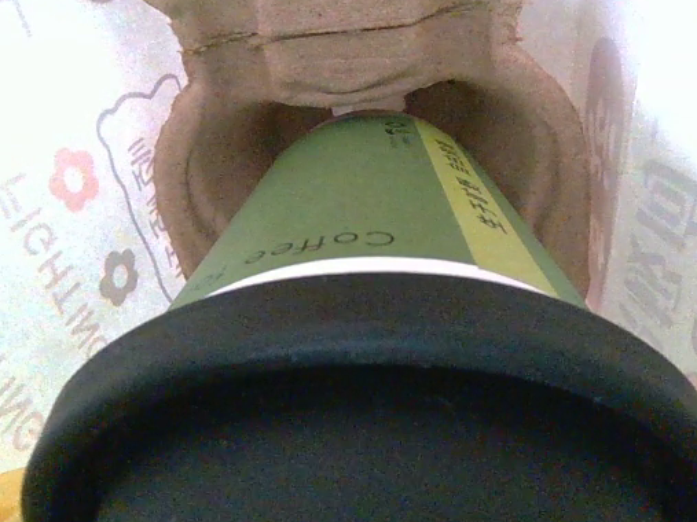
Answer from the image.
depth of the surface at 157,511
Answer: ~2.1 in.
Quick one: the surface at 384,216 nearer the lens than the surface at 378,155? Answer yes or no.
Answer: Yes.
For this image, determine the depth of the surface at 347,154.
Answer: ~4.4 in.
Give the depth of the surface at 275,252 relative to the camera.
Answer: ~2.9 in.
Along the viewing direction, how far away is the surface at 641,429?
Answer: ~2.4 in.
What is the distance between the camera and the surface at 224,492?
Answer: ~2.0 in.
